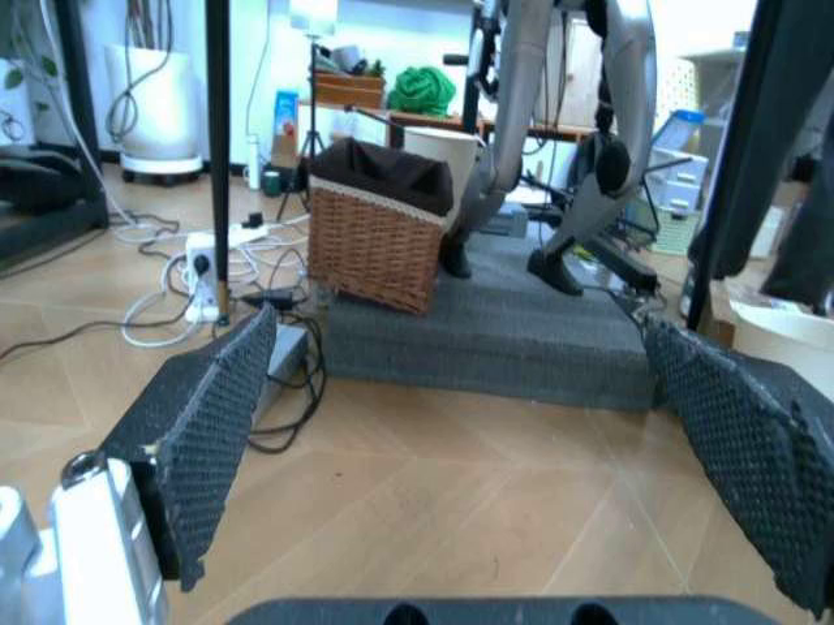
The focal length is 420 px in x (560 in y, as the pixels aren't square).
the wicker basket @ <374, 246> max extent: 0.285 meters
